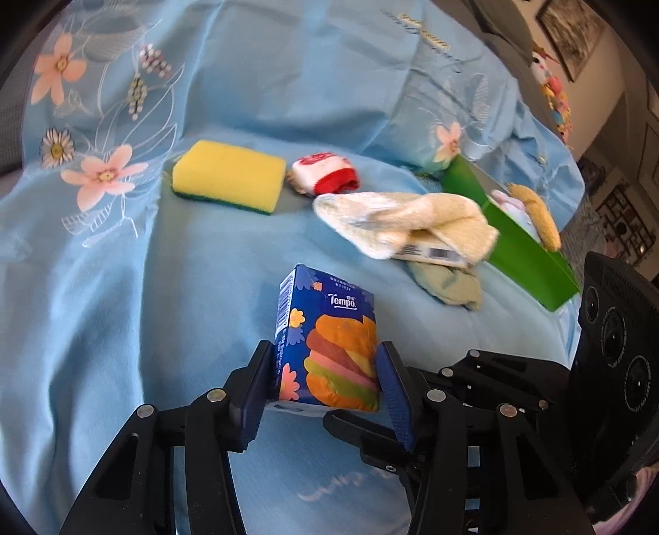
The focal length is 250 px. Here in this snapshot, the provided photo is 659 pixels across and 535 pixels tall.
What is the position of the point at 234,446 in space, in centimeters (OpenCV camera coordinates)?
(-3.0, 5.3, 6.5)

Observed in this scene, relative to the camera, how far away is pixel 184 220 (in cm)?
16.7

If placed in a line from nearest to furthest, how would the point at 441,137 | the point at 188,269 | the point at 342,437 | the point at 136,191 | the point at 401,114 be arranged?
the point at 342,437 → the point at 188,269 → the point at 136,191 → the point at 401,114 → the point at 441,137

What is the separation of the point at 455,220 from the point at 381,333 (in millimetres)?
119

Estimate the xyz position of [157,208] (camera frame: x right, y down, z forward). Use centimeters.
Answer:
(-12.3, -5.2, 14.8)

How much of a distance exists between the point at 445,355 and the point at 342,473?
118 millimetres

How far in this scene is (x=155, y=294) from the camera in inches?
4.86

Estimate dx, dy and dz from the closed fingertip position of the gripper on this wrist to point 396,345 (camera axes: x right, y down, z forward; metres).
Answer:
(0.049, 0.010, 0.037)

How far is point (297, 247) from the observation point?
19.1 cm

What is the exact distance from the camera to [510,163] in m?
0.482

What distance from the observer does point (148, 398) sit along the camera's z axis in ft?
0.298

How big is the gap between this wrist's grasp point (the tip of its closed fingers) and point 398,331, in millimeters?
69

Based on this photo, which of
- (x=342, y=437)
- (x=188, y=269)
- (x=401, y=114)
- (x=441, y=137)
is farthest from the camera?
(x=441, y=137)

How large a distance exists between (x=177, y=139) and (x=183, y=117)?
0.029 meters

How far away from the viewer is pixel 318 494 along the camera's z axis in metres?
0.094

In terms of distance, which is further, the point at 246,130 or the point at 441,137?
the point at 441,137

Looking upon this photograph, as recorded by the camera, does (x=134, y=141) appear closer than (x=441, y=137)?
Yes

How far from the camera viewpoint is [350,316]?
0.408 feet

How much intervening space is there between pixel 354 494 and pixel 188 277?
0.526ft

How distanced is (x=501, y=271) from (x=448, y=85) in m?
0.303

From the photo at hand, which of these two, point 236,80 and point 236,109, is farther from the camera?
point 236,109

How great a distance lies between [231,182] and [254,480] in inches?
7.78

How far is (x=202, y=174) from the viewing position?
0.170 metres

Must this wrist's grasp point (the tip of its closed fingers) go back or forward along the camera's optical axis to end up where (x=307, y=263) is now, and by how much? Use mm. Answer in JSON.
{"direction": "forward", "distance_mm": 55}

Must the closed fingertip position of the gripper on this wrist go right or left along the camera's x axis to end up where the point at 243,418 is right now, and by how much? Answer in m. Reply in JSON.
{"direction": "left", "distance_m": 0.026}

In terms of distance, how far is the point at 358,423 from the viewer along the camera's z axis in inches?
3.75

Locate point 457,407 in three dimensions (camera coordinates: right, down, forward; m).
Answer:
(0.043, 0.041, 0.068)
